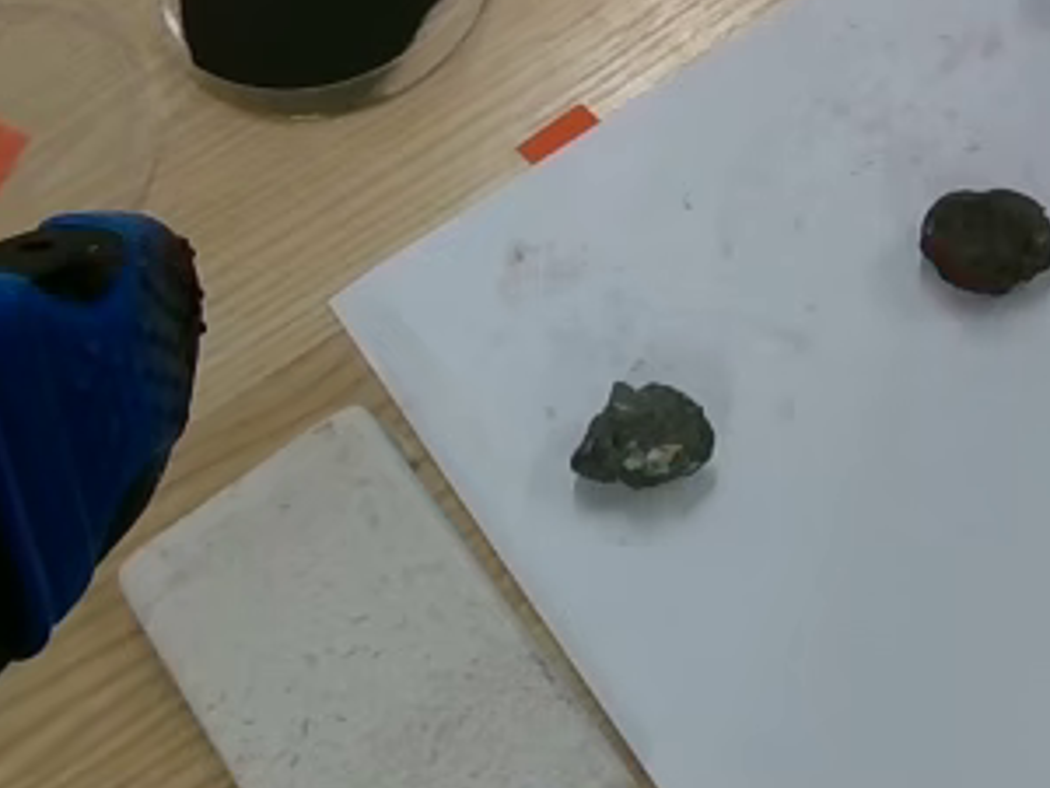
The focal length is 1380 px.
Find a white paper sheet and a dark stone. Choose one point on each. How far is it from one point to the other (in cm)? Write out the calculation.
White paper sheet: pixel (1013, 625), depth ~ 27.8 cm
Dark stone: pixel (652, 439), depth ~ 28.0 cm
Offset in the image plane ~ 8.2 cm
Depth offset = 28.0 - 27.8 = 0.2 cm
Straight-line distance = sqrt(offset in the image plane**2 + depth offset**2) = sqrt(8.2**2 + 0.2**2) = 8.2 cm
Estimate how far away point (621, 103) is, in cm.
33.6
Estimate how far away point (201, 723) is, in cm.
27.0
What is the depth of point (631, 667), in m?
0.279
